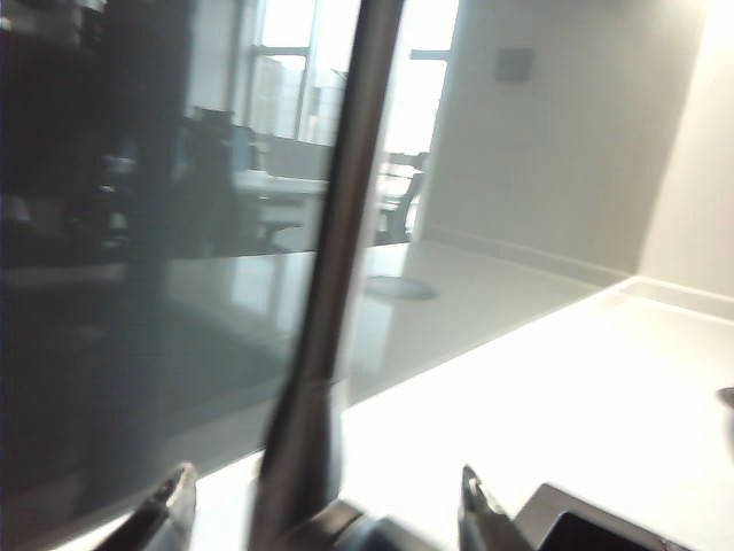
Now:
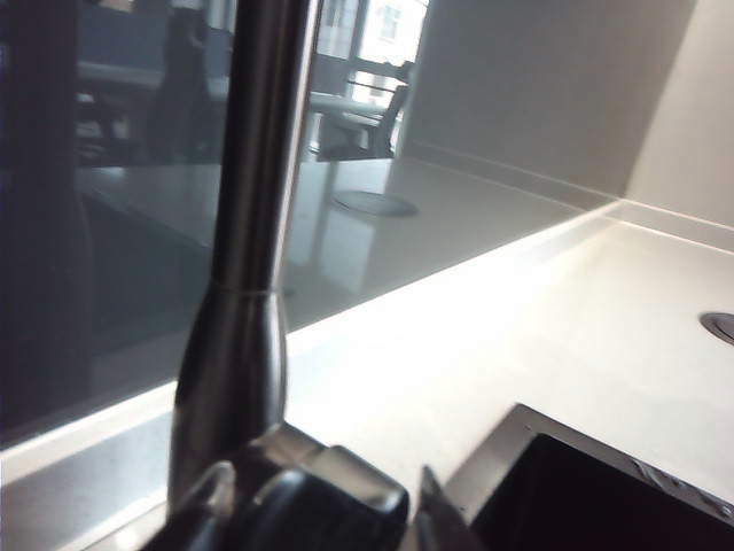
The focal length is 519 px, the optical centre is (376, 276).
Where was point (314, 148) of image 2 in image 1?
hidden
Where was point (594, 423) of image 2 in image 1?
[620, 502]
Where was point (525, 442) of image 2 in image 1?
[554, 522]
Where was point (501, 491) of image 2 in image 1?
out of view
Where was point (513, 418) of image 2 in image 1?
[541, 499]
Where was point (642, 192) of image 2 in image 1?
[655, 269]
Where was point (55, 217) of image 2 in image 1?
[155, 320]
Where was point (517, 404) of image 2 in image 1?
[545, 485]
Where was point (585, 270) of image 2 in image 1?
[603, 347]
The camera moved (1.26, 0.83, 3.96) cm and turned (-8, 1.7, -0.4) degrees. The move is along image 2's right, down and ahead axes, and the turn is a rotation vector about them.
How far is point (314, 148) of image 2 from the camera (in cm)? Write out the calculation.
In image 1: hidden, so can't triangulate
Depth by eye ≈ 31.2 cm
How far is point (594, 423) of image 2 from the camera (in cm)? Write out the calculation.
In image 1: (620, 502)
Lens distortion: small
With the camera's turn undone = (620, 502) rotated by (8, -1.7, 0.4) degrees = (589, 419)
Parallax in x = 589 - 594 = -5 px, too small to triangulate
Depth by eye ≈ 40.8 cm
